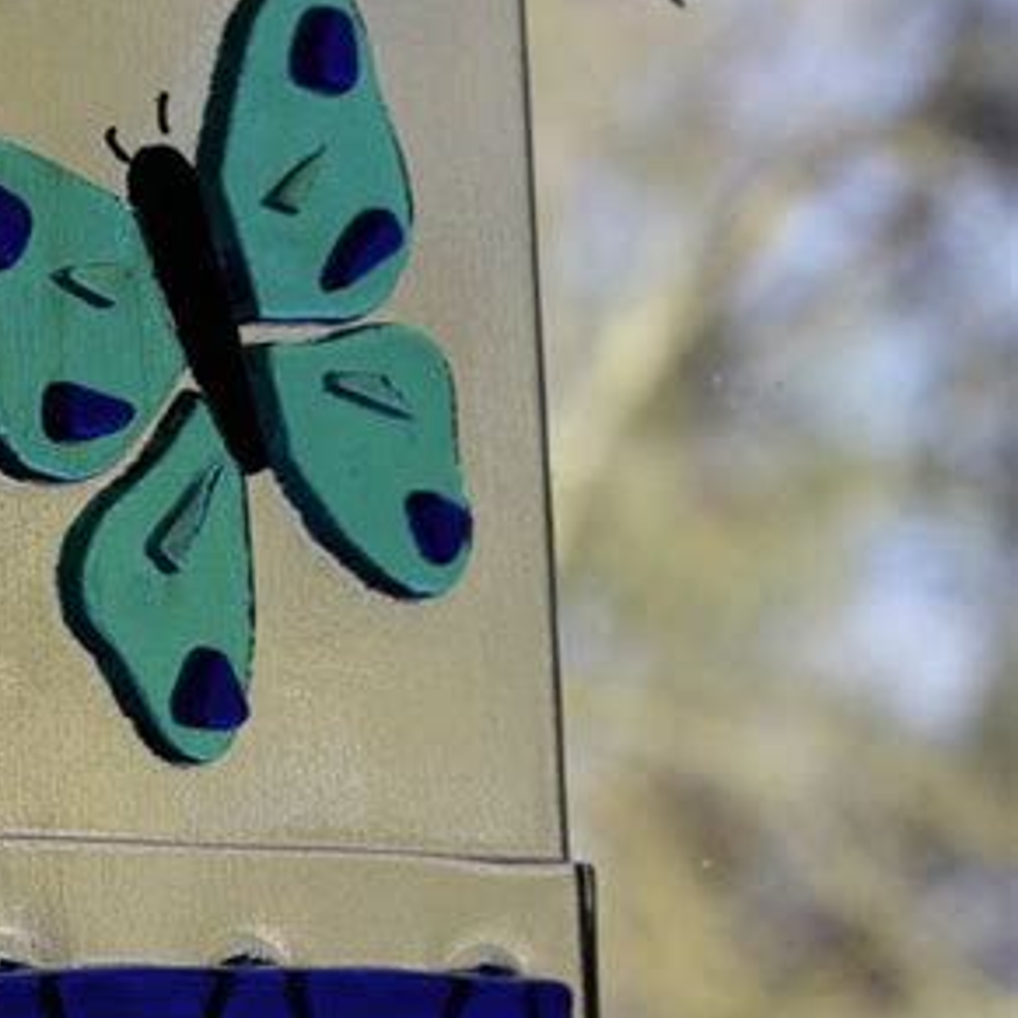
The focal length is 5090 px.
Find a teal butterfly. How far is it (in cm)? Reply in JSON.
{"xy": [173, 316], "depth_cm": 68.0}
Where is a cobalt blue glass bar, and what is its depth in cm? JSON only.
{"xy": [257, 1002], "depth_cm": 65.8}
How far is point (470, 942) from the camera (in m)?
0.690
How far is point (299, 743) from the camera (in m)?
0.682
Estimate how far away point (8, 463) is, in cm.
66.1
